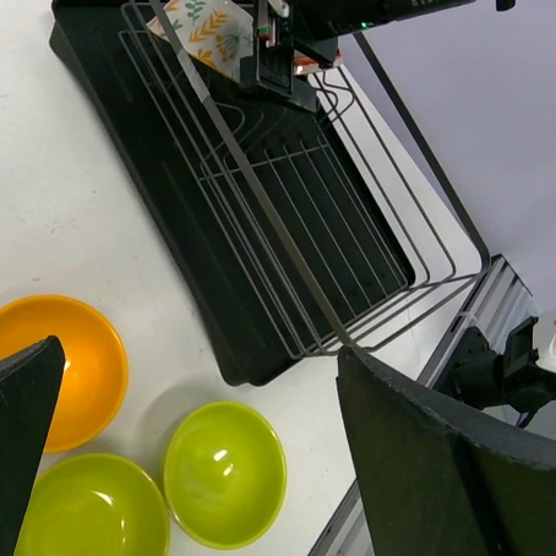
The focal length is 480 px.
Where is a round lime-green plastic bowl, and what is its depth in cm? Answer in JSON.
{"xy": [225, 470], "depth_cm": 41.5}
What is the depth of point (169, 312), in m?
0.462
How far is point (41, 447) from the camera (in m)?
0.135
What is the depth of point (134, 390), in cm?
42.1
